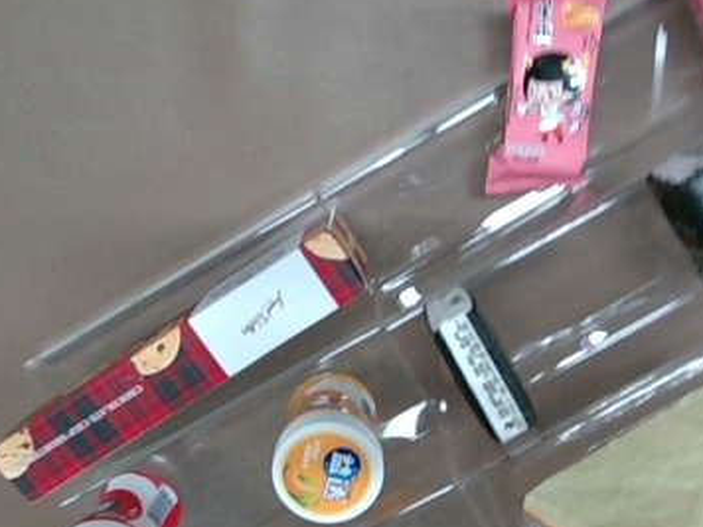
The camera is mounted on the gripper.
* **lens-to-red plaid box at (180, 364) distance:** 42 centimeters
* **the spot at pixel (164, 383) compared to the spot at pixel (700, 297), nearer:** The spot at pixel (164, 383)
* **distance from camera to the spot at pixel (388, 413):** 47 centimeters
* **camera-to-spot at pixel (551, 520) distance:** 35 centimeters
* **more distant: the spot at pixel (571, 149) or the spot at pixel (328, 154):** The spot at pixel (328, 154)
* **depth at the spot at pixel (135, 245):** 53 centimeters
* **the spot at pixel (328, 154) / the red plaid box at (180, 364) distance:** 18 centimeters
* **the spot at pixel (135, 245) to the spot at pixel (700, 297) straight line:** 39 centimeters
